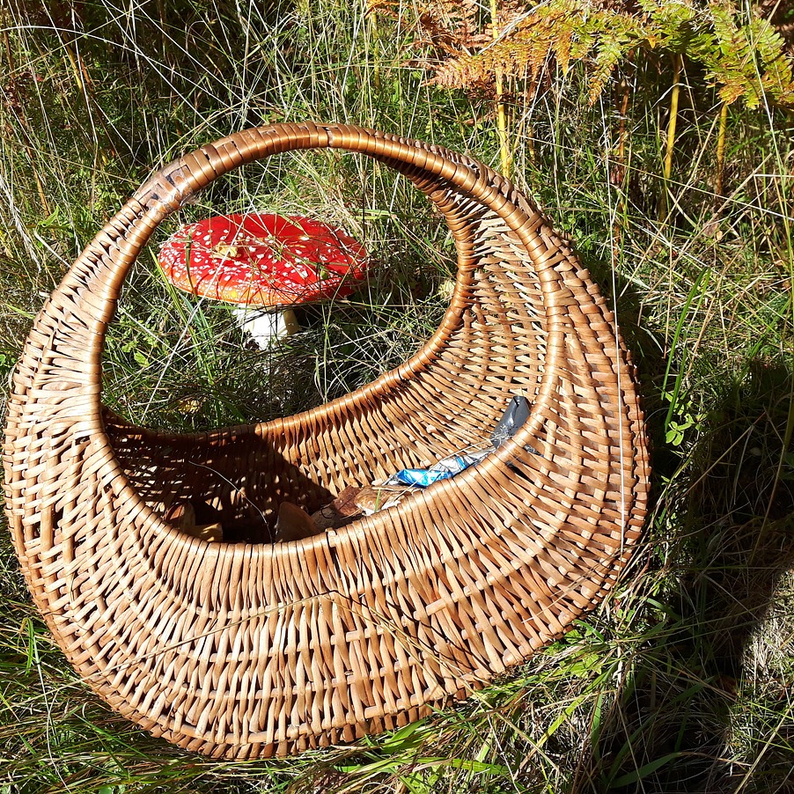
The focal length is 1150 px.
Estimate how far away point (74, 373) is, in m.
0.663
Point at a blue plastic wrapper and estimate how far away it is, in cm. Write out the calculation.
Position in the image: (470, 459)
Edges: (386, 485), (532, 408)
Apparent size = √((532 - 386)² + (485 - 408)²) = 165 px
Real size ≈ 11.9 cm
Depth = focal length · real size / apparent size = 1150 · 11.9 / 165 = 82.9 cm
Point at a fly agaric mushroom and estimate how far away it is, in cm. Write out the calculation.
Position in the image: (263, 267)
Edges: (158, 260), (363, 271)
Apparent size = √((363 - 158)² + (271 - 260)²) = 205 px
Real size ≈ 16.4 cm
Depth = focal length · real size / apparent size = 1150 · 16.4 / 205 = 92.0 cm
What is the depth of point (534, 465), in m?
0.716
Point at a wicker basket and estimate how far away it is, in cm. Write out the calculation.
Position in the image: (360, 575)
Edges: (36, 601), (631, 371)
Apparent size = √((631 - 36)² + (601 - 371)²) = 638 px
Real size ≈ 38.4 cm
Depth = focal length · real size / apparent size = 1150 · 38.4 / 638 = 69.2 cm
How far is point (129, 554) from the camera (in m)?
0.688
